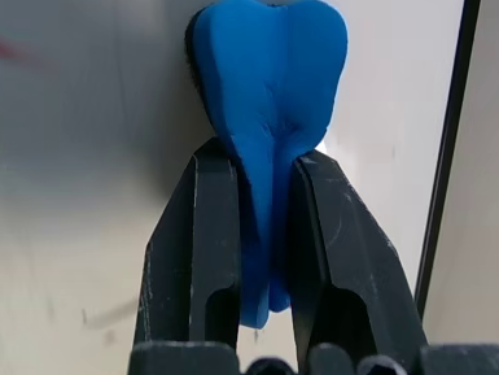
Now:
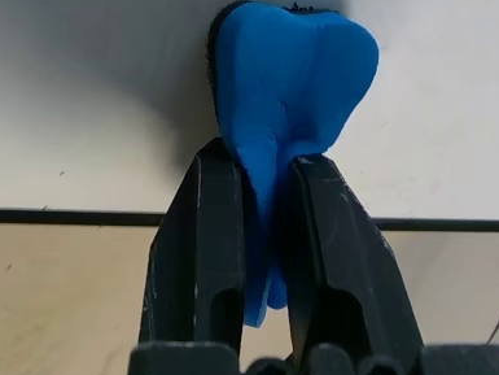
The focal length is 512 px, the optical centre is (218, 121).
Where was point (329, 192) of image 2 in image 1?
on the gripper
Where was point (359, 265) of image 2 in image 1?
on the gripper
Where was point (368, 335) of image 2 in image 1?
on the gripper
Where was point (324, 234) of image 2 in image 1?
on the gripper
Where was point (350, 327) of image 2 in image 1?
on the gripper
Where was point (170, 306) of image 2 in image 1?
on the gripper
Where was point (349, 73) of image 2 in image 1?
moved
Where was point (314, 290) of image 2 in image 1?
on the gripper
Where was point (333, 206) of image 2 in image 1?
on the gripper
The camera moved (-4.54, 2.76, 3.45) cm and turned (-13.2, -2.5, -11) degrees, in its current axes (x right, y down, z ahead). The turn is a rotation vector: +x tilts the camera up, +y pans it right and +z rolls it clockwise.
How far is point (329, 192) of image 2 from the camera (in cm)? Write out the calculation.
Same point in image 1: it moves with the camera, so can't triangulate
Estimated depth ≈ 9.8 cm
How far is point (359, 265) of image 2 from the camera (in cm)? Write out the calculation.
Same point in image 1: it moves with the camera, so can't triangulate
Estimated depth ≈ 8.3 cm
